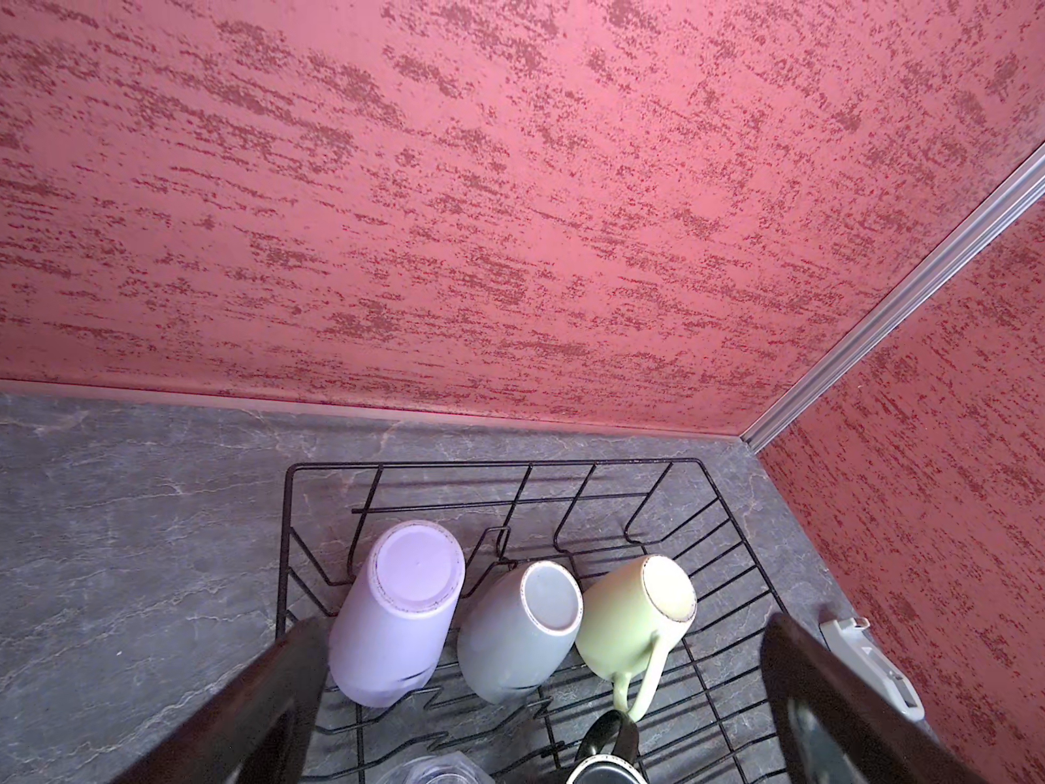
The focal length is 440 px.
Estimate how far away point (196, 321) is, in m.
0.413
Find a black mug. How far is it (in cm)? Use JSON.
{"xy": [619, 728], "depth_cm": 32.5}
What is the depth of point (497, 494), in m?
0.530
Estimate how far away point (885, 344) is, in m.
0.729
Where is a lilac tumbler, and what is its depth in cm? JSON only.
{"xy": [388, 632], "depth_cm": 26.2}
